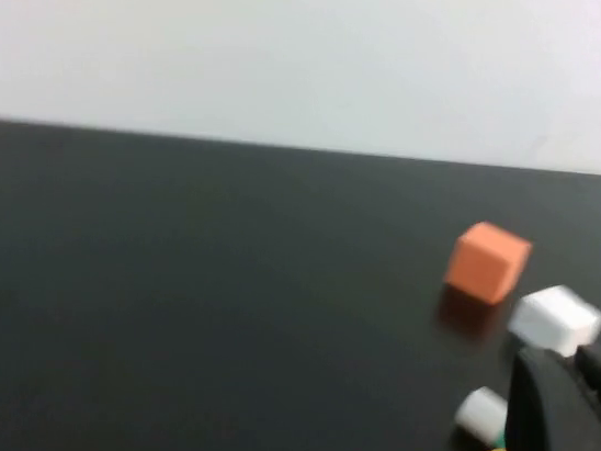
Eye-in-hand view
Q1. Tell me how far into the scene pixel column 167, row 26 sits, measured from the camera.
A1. 542 mm.

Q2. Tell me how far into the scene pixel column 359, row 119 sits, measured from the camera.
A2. 627 mm.

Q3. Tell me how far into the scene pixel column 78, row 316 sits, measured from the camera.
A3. 353 mm.

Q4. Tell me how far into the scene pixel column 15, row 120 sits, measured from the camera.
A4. 549 mm.

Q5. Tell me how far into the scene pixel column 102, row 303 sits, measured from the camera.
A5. 367 mm.

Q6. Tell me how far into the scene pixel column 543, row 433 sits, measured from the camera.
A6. 93 mm.

